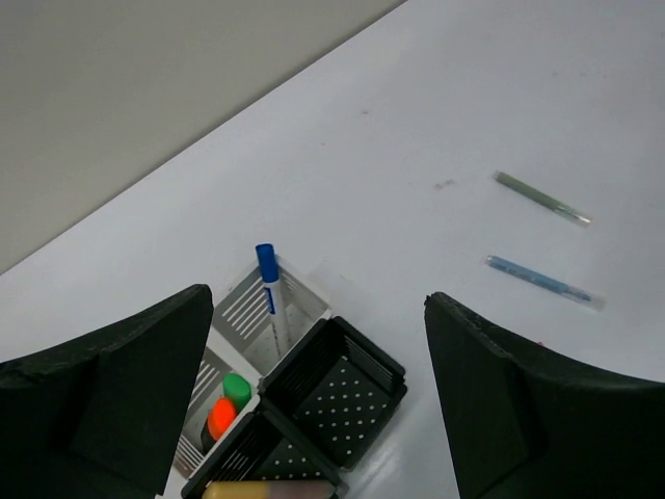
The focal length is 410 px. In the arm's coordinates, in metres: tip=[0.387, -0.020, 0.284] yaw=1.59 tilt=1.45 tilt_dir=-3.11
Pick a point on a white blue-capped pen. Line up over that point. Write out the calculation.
White blue-capped pen: pixel (268, 283)
Going straight down, the gripper lands at: (363, 426)
Offset right in the image ≈ -0.070 m
Offset up in the image ≈ 0.098 m
Image right, in the arm's axes = (cos(yaw), sin(yaw)) = (cos(1.59), sin(1.59)) = (-0.019, 1.000)
Image up, in the arm's axes = (-sin(yaw), cos(yaw)) = (-1.000, -0.019)
Move = offset right × image right + offset up × image up = -0.070 × (-0.019, 1.000) + 0.098 × (-1.000, -0.019) = (-0.097, -0.072) m
Target = tip + move = (0.387, -0.020) + (-0.097, -0.072) = (0.290, -0.092) m
Length of the move = √((-0.097)² + (-0.072)²) = 0.121 m
Already lined up (within 0.02 m)? 0.121 ≥ 0.02, so no
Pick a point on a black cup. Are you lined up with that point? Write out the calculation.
Black cup: pixel (358, 343)
Going straight down, the gripper lands at: (363, 426)
Offset right in the image ≈ 0.004 m
Offset up in the image ≈ 0.045 m
Image right, in the arm's axes = (cos(yaw), sin(yaw)) = (cos(1.59), sin(1.59)) = (-0.019, 1.000)
Image up, in the arm's axes = (-sin(yaw), cos(yaw)) = (-1.000, -0.019)
Move = offset right × image right + offset up × image up = 0.004 × (-0.019, 1.000) + 0.045 × (-1.000, -0.019) = (-0.045, 0.003) m
Target = tip + move = (0.387, -0.020) + (-0.045, 0.003) = (0.342, -0.017) m
Length of the move = √((-0.045)² + 0.003²) = 0.045 m
Lined up (within 0.02 m)? 0.045 ≥ 0.02, so no
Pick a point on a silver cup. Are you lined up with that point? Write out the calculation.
Silver cup: pixel (301, 294)
Going straight down, the gripper lands at: (363, 426)
Offset right in the image ≈ -0.048 m
Offset up in the image ≈ 0.102 m
Image right, in the arm's axes = (cos(yaw), sin(yaw)) = (cos(1.59), sin(1.59)) = (-0.019, 1.000)
Image up, in the arm's axes = (-sin(yaw), cos(yaw)) = (-1.000, -0.019)
Move = offset right × image right + offset up × image up = -0.048 × (-0.019, 1.000) + 0.102 × (-1.000, -0.019) = (-0.101, -0.050) m
Target = tip + move = (0.387, -0.020) + (-0.101, -0.050) = (0.286, -0.070) m
Length of the move = √((-0.101)² + (-0.050)²) = 0.113 m
Lined up (within 0.02 m)? 0.113 ≥ 0.02, so no
